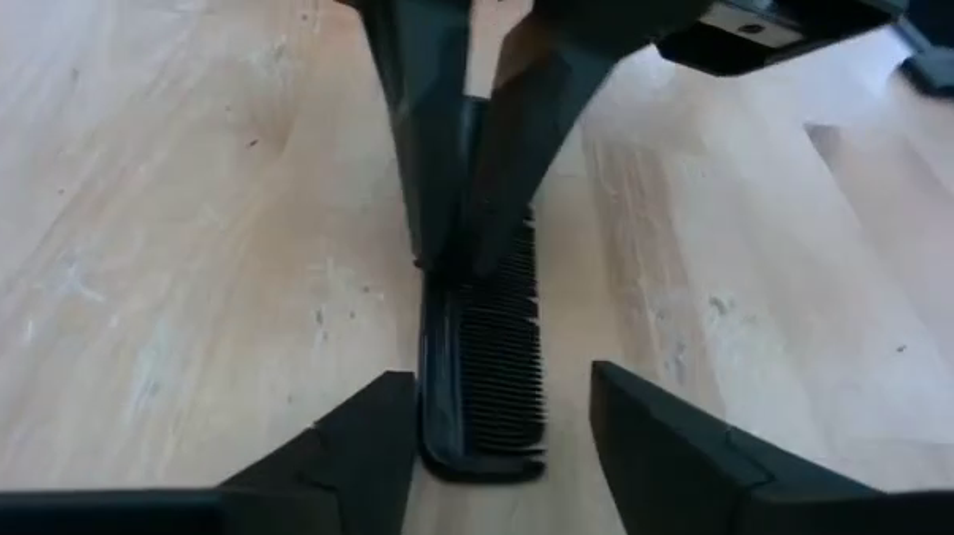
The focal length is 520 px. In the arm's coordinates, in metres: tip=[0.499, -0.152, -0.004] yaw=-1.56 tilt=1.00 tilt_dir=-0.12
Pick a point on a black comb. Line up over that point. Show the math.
Black comb: pixel (480, 412)
Spot straight below the gripper: (498, 381)
Gap right in the picture ≈ -0.005 m
Gap up in the picture ≈ -0.009 m
Picture right, in the arm's axes = (cos(yaw), sin(yaw)) = (cos(-1.56), sin(-1.56)) = (0.011, -1.000)
Picture up, in the arm's axes = (-sin(yaw), cos(yaw)) = (1.000, 0.011)
Move = gap right × picture right + gap up × picture up = -0.005 × (0.011, -1.000) + (-0.009) × (1.000, 0.011) = (-0.009, 0.005) m
Goal = tip + move = (0.499, -0.152) + (-0.009, 0.005) = (0.490, -0.147) m
Length of the move = √((-0.009)² + 0.005²) = 0.010 m
Lined up before moving (within 0.02 m)? 0.010 < 0.02, so yes
